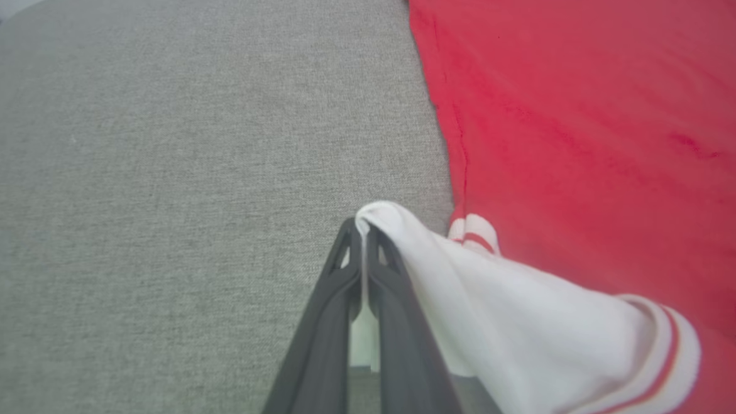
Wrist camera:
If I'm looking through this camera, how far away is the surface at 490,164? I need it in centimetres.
15.9 cm
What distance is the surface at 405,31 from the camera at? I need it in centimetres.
21.8 cm
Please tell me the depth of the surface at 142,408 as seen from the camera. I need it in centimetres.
11.4 cm
